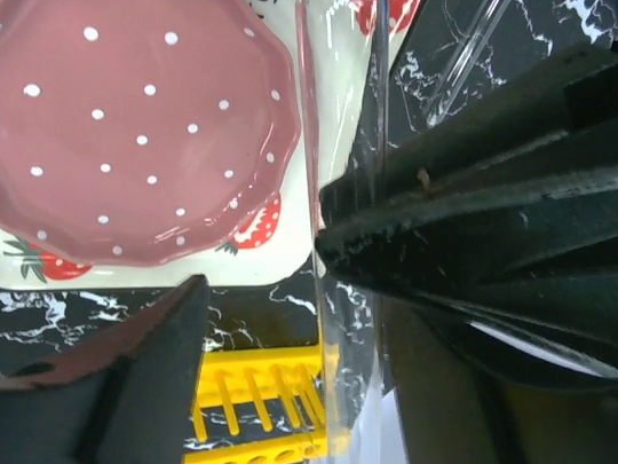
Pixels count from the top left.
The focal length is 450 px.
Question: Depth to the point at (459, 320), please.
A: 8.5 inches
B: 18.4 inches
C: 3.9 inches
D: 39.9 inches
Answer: C

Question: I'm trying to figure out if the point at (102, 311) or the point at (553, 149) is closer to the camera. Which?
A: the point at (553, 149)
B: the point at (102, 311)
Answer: A

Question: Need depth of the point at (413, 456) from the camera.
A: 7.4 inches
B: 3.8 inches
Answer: B

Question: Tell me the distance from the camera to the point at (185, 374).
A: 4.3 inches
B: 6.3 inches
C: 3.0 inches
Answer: A

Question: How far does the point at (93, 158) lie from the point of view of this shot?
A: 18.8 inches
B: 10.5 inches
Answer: B

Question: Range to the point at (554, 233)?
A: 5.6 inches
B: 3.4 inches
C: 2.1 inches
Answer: B

